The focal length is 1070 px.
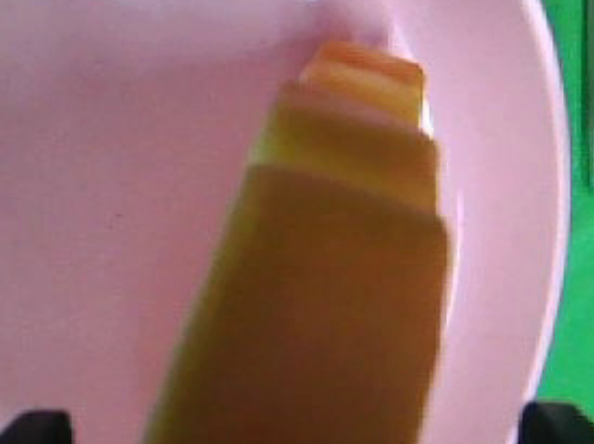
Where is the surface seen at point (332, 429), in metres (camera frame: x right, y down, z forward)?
(0.003, 0.018, 0.093)

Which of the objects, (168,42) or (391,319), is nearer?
(391,319)

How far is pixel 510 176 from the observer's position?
0.684 ft

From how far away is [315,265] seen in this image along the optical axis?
9.8 centimetres

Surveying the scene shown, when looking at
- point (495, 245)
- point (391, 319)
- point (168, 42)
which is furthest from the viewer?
point (495, 245)

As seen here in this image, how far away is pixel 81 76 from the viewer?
16.6cm

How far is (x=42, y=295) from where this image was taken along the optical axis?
0.580ft

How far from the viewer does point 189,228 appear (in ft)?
0.62

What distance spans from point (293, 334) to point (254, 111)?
9.8 centimetres

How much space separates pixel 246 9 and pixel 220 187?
3.2 cm

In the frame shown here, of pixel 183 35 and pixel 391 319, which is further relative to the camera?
pixel 183 35

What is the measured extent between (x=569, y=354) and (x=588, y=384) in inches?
0.69

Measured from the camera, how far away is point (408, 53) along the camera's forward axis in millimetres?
195

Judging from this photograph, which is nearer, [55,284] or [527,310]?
[55,284]

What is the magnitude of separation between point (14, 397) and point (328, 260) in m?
0.10

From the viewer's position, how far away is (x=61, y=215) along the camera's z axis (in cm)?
17.3

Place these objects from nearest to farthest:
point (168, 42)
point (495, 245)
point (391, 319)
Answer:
point (391, 319) < point (168, 42) < point (495, 245)

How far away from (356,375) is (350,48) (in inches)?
3.73

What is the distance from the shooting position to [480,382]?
0.23 meters

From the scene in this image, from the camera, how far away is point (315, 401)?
93mm

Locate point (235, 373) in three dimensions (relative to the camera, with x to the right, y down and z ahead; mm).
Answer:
(-5, 13, 93)

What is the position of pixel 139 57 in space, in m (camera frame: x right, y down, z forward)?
(-0.025, -0.026, 0.171)
